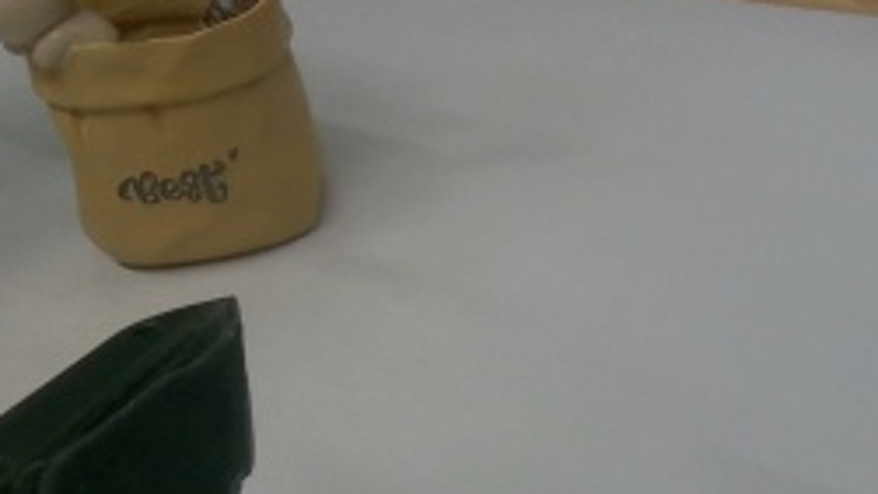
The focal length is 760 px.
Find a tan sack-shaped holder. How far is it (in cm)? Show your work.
Location: (180, 106)
Edges: (69, 143), (304, 87)
Apparent span = √((304 − 69)² + (143 − 87)²) = 242 px
Physical span ≈ 7.1 cm
Distance = focal length × physical span / apparent span = 760 × 7.1 / 242 = 22.3 cm
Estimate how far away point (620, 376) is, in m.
0.204
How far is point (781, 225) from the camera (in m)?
0.249
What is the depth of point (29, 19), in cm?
20.0
